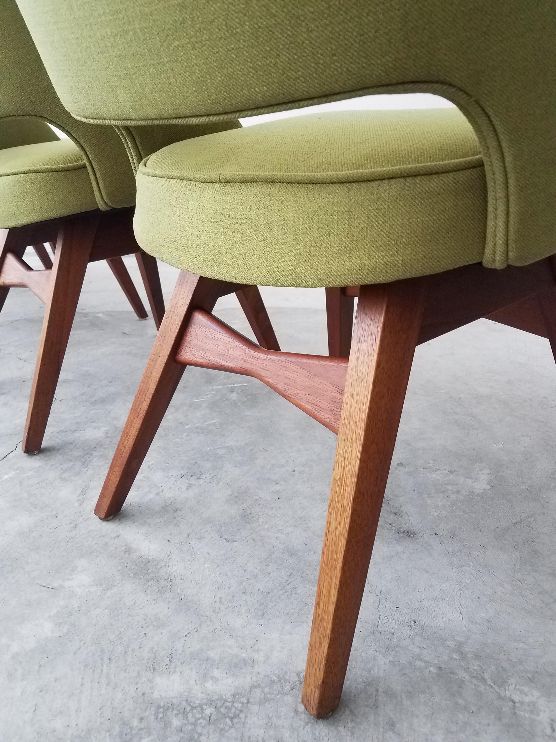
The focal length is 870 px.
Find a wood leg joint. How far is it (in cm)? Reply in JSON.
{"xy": [267, 367], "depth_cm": 106.2}
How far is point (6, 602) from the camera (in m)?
1.090
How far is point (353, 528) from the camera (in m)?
0.903
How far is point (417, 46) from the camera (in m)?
0.692
